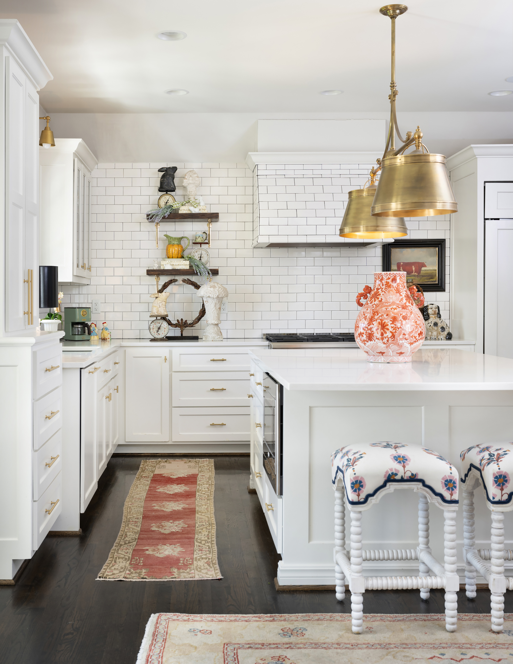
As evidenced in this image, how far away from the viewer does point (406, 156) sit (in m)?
2.37

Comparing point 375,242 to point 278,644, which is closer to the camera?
point 278,644

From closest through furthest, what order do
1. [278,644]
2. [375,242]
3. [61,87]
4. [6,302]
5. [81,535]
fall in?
[278,644], [6,302], [81,535], [61,87], [375,242]

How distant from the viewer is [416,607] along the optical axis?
2311 mm

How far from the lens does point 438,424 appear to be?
2.51 meters

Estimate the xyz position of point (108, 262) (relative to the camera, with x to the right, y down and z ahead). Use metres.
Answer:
(-1.36, -0.64, 5.29)

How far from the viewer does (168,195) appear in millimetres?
5211

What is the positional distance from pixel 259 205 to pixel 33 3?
229 cm

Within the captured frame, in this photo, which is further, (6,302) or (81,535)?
(81,535)

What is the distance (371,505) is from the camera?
2.06 meters

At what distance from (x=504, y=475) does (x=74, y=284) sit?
4.19 m

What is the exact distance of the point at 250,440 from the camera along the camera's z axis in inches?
156

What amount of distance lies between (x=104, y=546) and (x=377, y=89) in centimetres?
363

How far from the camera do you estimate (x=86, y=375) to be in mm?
3248

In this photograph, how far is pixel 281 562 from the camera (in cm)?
249

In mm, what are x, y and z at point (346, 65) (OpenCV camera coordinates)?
(606, -1782, 3844)

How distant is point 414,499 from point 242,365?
2.51 meters

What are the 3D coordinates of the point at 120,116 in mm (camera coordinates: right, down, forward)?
(-1140, -1799, 4801)

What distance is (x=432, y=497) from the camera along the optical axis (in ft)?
6.80

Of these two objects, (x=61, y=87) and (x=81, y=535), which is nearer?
(x=81, y=535)

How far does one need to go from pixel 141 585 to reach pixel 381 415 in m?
1.28

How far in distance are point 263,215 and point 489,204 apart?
189 cm

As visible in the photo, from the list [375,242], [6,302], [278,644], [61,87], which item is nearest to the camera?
[278,644]
